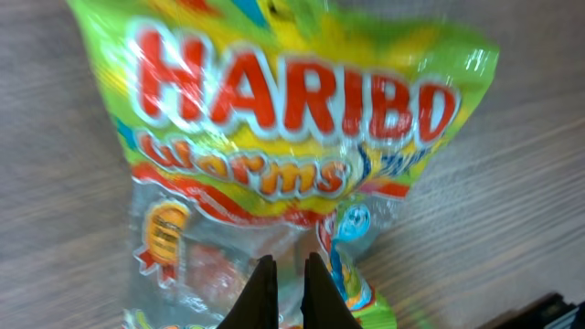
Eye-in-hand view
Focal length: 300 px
Any idea how far pixel 22,243 is from pixel 129,206, in m? Roughly is fine. Digits only.
0.04
Please estimate how far pixel 319,149 lies from pixel 547,283. Give it in m. Roughly is fine. Digits only.
0.35
the depth at pixel 547,283, in m? Roughly is fine. Digits only.
0.30
What's the camera depth reading for pixel 319,149, in m? Roughly is fine. Digits only.
0.11
How far back from the lens is pixel 22,243, in m? Roughly is fine. Digits only.
0.11
What depth does the camera see pixel 20,141 at, in m? Roughly is fine. Digits only.
0.10
Give me the range from the camera to pixel 157,148. Give it in m. Roughly is fine. Digits only.
0.10
camera to pixel 129,206 distance pls
Give it in m. Roughly is fine. Digits only.
0.12
